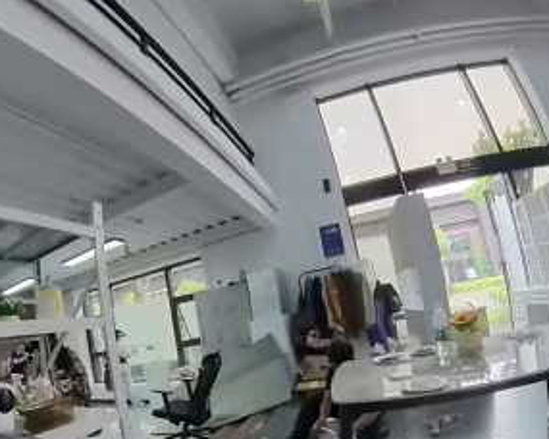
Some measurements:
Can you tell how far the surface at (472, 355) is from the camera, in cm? That's 97.9 centimeters.
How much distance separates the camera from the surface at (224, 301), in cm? 406.2 centimeters, roughly.
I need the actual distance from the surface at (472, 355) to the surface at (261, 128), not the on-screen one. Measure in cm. About 473.6 centimeters apart.
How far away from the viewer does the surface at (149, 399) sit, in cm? Close to 390.2 centimeters.
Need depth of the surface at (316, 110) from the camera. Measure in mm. Roughly 4949 millimeters from the viewpoint.
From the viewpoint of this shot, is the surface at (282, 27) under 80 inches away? no
